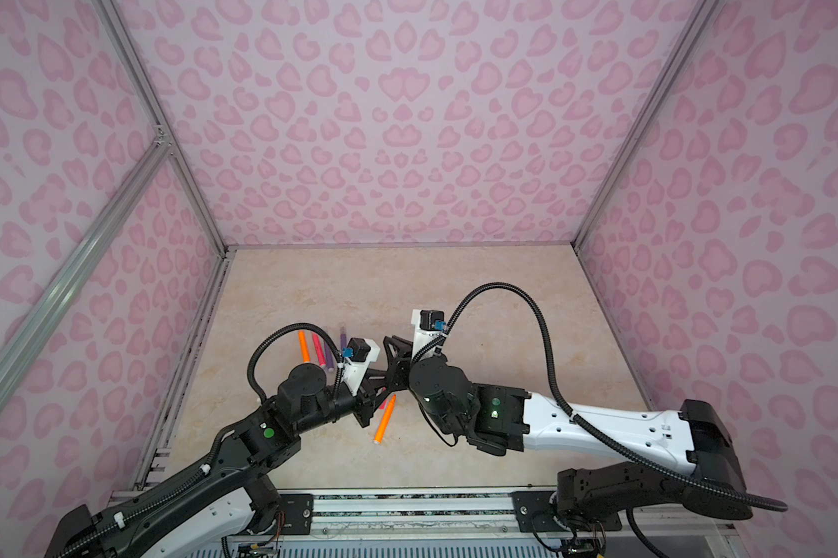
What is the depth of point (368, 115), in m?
0.94
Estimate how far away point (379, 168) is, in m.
1.05
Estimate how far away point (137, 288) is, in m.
0.88
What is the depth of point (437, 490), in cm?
77.7
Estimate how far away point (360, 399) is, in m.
0.61
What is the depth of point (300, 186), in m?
1.10
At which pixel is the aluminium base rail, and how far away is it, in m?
(466, 510), 0.759 m
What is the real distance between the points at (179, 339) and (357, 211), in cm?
62.9
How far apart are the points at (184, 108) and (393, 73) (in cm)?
51.5
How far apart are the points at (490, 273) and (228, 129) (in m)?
0.85
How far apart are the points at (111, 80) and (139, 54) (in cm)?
9.7
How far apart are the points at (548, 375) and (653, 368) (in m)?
0.63
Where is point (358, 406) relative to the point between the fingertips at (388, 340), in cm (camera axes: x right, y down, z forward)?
-5.2, 9.9, -6.6
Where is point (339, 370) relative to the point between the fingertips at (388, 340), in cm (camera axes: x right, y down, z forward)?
-8.0, 2.9, -10.4
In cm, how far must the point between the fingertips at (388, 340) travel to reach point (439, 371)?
20.6
